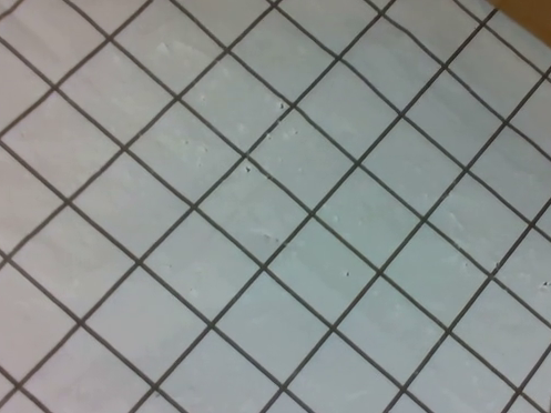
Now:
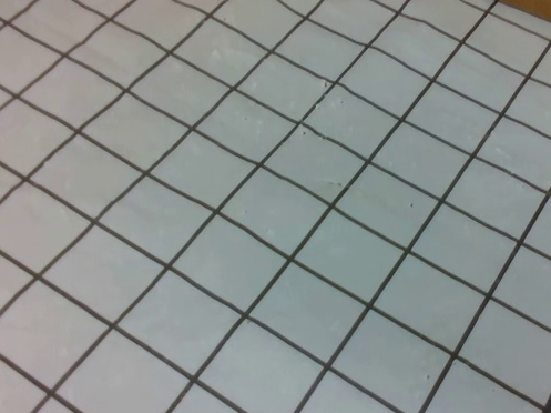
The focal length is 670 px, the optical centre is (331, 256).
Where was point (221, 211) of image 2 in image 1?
[144, 262]
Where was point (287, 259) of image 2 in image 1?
[208, 325]
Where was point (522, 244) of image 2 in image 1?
[450, 334]
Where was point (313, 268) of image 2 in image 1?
[233, 338]
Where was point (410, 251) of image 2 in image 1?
[336, 329]
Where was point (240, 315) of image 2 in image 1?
[149, 387]
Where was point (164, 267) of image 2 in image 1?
[77, 322]
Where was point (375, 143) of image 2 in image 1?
[323, 191]
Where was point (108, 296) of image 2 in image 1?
[17, 352]
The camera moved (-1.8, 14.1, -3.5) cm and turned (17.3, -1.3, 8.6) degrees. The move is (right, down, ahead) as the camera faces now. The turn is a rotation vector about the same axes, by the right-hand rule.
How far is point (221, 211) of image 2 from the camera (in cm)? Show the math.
In image 1: (144, 262)
Lens distortion: small
Without the rotation = (144, 262) rotated by (-17.3, 1.3, -8.6) degrees = (169, 499)
Shift in y = 499 - 211 = 288 px
Pixels from centre = 499 - 256 = 243 px
Depth = (focal length · move down - pixels from centre · move ahead) / shift = (670 · 14.1 - 243 · (-3.5)) / 288 = (9447 - (-850.5)) / 288 = 10297.5 / 288 = 35.8 cm
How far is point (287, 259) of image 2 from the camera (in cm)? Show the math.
In image 1: (208, 325)
Lens distortion: small
Without the rotation = (208, 325) rotated by (-17.3, 1.3, -8.6) degrees = (243, 560)
Shift in y = 560 - 259 = 301 px
Pixels from centre = 560 - 256 = 304 px
Depth = (focal length · move down - pixels from centre · move ahead) / shift = (670 · 14.1 - 304 · (-3.5)) / 301 = (9447 - (-1064)) / 301 = 10511 / 301 = 34.9 cm
